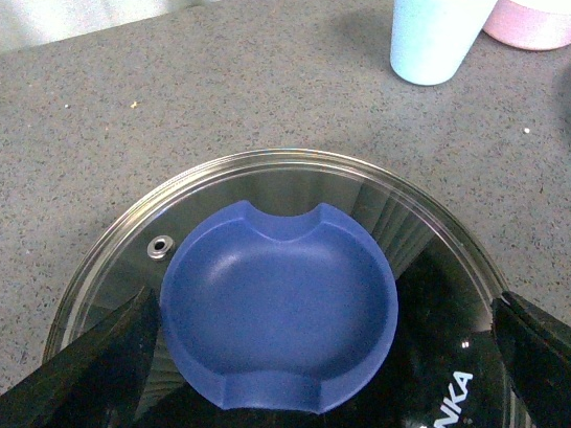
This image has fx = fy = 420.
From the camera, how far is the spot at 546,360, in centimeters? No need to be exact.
That's 8 cm.
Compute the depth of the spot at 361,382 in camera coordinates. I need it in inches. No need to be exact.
Somewhere near 4 in.
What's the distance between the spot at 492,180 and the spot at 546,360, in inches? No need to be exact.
Around 9 in, point to point.
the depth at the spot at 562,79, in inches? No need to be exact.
The camera is 14 in from the spot at 562,79.
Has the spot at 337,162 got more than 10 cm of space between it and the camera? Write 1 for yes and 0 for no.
1
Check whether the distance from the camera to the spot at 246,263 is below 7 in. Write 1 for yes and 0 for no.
1
